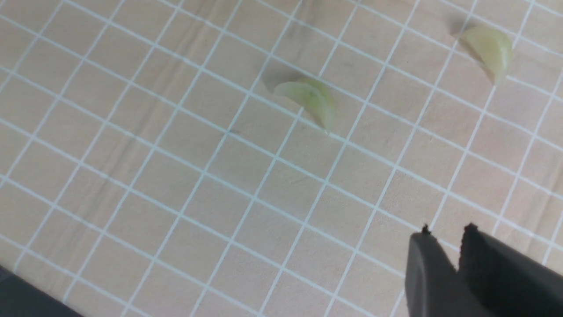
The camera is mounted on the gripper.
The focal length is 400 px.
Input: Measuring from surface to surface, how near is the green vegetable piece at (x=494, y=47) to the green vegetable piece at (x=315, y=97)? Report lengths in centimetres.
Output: 13
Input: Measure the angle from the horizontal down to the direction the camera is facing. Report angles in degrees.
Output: 79
